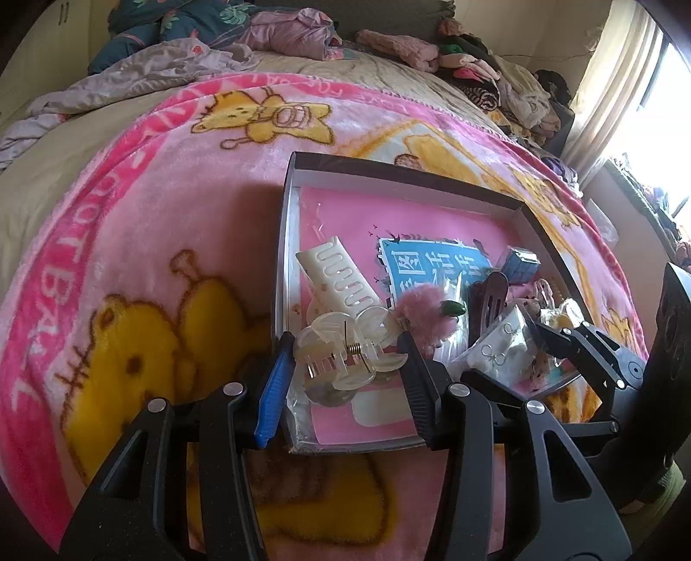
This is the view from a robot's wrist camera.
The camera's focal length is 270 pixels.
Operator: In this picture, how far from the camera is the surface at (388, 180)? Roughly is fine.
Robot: 25 centimeters
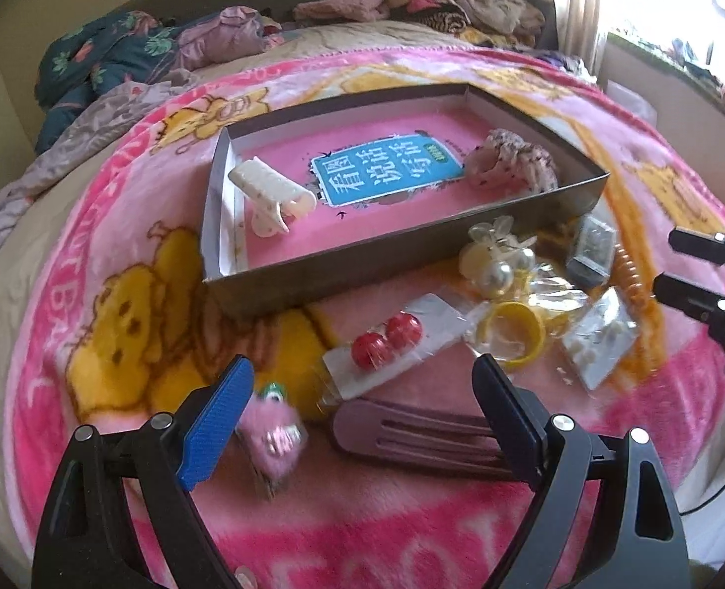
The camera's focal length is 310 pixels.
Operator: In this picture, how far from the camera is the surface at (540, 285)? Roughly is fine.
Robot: 16 centimeters
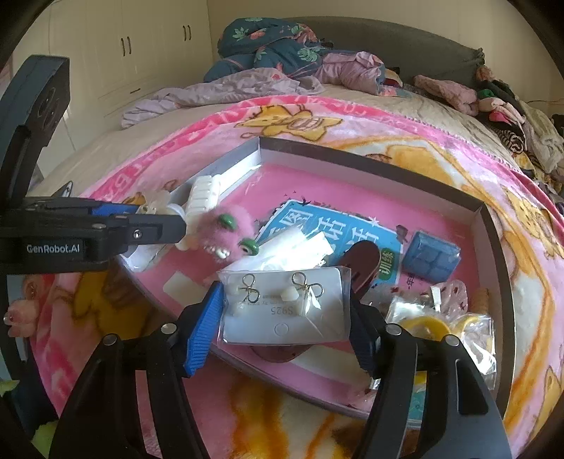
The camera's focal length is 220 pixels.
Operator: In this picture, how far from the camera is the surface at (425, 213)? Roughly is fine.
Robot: 20 centimeters
